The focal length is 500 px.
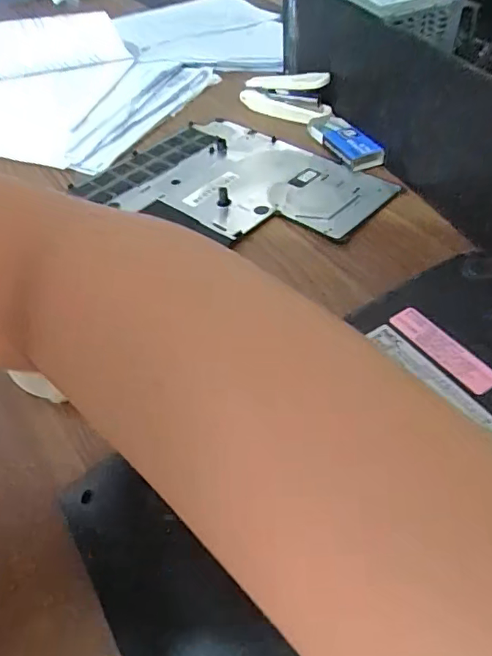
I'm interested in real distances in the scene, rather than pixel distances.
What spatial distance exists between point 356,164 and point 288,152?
0.202ft

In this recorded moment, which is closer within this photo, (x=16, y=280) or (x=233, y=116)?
(x=16, y=280)

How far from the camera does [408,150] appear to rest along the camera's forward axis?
0.434 metres

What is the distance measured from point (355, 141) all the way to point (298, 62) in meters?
0.178

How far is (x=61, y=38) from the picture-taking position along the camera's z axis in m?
0.579

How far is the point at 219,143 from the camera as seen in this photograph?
1.482ft

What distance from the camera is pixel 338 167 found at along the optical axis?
0.412 m

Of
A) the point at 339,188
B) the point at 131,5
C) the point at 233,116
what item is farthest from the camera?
the point at 131,5

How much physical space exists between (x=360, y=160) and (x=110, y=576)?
351 mm

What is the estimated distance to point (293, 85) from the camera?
454 millimetres

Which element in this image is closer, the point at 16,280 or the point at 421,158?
the point at 16,280

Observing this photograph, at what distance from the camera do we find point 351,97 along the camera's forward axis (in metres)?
0.448

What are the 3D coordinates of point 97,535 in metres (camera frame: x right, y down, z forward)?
(-0.061, 0.085, 0.205)

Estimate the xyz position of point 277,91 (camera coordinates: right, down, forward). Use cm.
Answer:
(2.9, -22.1, 46.6)

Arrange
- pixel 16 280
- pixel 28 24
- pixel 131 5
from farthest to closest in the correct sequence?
pixel 131 5, pixel 28 24, pixel 16 280

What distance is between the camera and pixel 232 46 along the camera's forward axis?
0.658m

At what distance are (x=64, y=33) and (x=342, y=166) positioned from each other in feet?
1.277

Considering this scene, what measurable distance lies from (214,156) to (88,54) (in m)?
0.259

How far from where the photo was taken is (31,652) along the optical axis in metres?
0.198

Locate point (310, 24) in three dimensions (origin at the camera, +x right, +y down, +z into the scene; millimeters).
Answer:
(62, -294, 484)

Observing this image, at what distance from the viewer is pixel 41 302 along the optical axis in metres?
0.162

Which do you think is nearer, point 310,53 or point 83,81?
point 310,53

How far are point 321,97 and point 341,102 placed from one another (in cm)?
1.9
